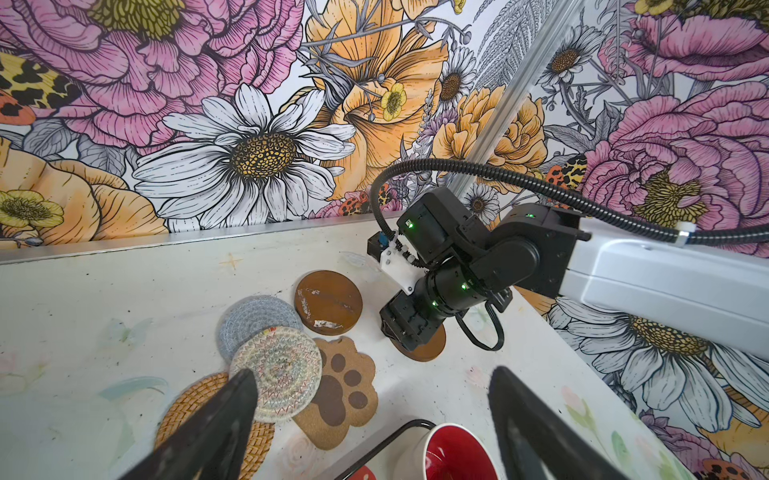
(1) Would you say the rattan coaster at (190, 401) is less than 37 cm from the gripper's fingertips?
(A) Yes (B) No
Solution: A
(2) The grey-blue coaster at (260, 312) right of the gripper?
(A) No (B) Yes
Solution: A
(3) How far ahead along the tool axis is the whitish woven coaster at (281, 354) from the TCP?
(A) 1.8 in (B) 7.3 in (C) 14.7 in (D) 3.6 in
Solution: B
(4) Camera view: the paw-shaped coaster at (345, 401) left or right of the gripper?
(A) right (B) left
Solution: B
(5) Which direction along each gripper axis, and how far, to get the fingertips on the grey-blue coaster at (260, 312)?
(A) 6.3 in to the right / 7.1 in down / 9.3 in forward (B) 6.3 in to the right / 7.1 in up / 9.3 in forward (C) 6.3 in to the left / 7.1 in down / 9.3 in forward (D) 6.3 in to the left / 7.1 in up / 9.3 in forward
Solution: C
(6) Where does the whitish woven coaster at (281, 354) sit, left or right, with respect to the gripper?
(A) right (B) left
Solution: B
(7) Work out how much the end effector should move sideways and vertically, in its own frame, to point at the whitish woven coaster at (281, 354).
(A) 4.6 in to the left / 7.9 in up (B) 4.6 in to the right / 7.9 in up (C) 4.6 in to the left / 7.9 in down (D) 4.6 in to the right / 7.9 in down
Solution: C
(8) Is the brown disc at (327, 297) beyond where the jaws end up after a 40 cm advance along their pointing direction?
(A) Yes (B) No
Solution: B
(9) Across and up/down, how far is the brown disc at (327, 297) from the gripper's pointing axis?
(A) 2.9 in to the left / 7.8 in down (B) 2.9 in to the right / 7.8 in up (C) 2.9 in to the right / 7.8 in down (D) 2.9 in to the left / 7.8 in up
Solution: A
